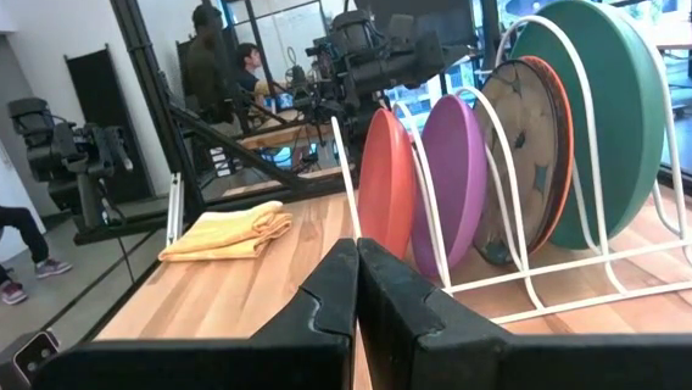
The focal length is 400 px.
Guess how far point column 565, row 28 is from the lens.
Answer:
Roughly 35.6 cm
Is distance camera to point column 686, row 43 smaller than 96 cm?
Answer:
No
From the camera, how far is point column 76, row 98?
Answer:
Roughly 408.1 cm
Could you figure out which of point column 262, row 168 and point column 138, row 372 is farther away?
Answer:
Point column 262, row 168
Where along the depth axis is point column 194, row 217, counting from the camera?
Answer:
Roughly 78.3 cm
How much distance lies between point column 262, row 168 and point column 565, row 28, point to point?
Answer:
Roughly 57.2 cm
